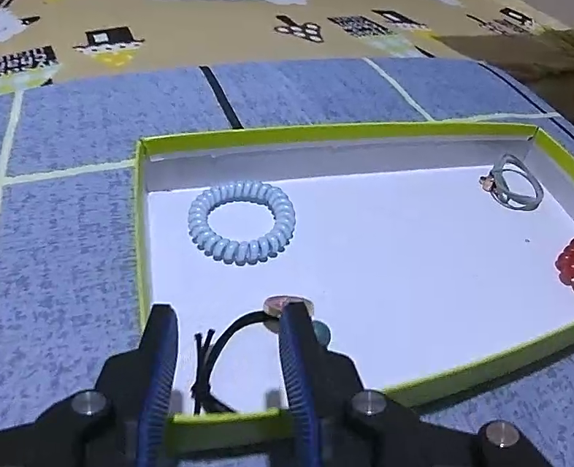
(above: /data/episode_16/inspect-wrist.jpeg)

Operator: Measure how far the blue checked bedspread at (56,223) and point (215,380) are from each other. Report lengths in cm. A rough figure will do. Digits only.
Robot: 12
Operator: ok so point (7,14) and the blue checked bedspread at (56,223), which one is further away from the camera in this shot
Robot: point (7,14)
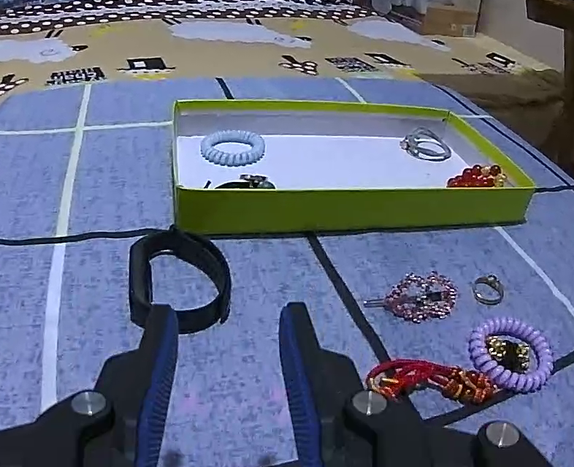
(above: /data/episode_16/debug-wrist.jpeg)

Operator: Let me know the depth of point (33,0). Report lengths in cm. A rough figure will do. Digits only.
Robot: 111
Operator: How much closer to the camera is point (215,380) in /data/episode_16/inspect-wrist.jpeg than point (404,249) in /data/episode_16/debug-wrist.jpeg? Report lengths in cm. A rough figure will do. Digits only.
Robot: 13
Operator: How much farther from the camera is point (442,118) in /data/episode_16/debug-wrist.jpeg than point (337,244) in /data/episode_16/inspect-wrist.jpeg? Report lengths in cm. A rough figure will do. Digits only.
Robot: 21
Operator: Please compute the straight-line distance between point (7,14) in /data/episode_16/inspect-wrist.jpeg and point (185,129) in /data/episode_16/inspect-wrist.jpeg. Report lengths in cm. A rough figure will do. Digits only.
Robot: 67
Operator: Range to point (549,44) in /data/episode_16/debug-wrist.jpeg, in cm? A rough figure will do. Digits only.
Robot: 121
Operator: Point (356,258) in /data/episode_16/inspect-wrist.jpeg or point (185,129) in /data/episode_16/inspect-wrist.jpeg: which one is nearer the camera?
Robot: point (356,258) in /data/episode_16/inspect-wrist.jpeg
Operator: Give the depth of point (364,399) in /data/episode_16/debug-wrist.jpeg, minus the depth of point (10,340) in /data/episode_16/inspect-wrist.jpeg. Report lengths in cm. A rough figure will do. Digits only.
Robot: -7
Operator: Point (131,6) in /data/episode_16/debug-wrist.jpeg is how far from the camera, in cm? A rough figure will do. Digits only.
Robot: 118
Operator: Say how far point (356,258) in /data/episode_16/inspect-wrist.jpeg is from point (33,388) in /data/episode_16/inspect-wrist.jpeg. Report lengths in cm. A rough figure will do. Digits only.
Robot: 16
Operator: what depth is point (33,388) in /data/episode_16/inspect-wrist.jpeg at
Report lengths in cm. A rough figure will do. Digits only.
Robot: 15
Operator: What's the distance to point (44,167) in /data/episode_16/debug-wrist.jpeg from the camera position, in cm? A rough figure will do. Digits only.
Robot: 32
